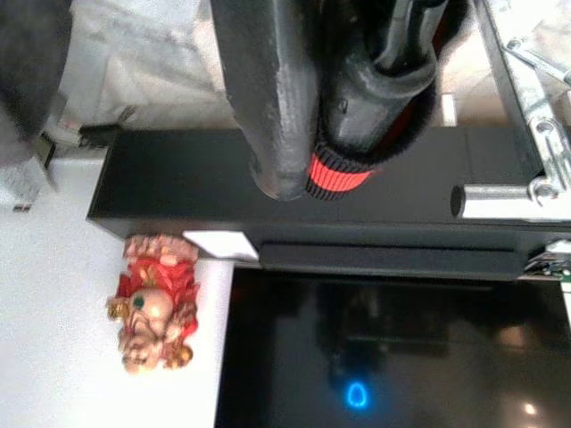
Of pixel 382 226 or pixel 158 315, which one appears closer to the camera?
pixel 382 226

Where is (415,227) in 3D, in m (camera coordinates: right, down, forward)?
(0.316, 0.026, 0.872)

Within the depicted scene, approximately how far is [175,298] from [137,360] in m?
0.195

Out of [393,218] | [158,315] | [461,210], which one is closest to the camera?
[461,210]

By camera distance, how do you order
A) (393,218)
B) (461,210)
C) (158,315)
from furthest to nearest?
(158,315) → (393,218) → (461,210)

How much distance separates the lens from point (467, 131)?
3.126 ft

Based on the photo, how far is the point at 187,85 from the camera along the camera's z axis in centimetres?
117.5

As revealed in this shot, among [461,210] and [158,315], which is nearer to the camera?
[461,210]

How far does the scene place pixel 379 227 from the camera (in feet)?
2.900

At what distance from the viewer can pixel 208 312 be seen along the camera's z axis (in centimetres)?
113.1

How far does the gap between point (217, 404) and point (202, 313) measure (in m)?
0.270

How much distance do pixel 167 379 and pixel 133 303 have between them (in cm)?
25.6

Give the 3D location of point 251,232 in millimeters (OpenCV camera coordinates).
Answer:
(-94, 41, 967)

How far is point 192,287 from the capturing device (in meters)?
1.107

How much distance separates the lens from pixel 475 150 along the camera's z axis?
93.0 cm

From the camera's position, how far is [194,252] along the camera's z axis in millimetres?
1110

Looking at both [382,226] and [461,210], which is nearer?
[461,210]

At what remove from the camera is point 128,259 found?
1.056 metres

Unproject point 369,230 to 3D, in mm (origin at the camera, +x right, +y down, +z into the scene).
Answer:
(210, 34, 898)

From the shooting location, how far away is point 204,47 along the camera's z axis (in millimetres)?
1036

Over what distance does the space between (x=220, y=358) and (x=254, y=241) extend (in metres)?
0.377

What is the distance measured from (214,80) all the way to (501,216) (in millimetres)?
1095

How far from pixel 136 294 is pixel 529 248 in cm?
107.5
